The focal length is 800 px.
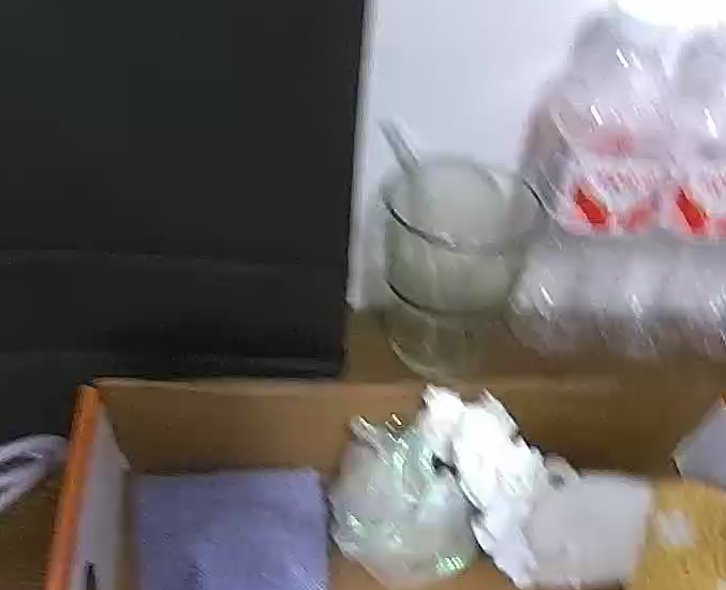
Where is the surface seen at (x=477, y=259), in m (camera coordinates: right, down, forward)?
(0.058, -0.019, 0.407)

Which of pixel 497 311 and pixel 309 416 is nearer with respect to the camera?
pixel 309 416

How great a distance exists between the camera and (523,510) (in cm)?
35.0

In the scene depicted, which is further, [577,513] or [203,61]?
[577,513]

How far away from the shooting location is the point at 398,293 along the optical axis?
443 millimetres

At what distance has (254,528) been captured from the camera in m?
0.372

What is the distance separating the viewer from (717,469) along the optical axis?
15.44 inches

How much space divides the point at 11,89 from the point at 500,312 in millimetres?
281

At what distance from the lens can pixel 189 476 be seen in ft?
1.293

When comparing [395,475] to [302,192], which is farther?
[395,475]

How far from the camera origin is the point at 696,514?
0.346m

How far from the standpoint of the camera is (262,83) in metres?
0.290

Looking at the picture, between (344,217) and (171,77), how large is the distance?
9.2 centimetres

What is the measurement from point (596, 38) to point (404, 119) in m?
0.115

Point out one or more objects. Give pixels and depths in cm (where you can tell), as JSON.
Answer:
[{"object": "crumpled clear plastic wrap", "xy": [396, 507]}, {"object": "purple knit pouch", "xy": [230, 579], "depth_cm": 34.6}]

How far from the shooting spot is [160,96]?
0.292 metres

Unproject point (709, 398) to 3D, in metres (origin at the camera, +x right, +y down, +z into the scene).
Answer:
(0.185, 0.049, 0.397)

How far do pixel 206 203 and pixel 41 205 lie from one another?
71 mm
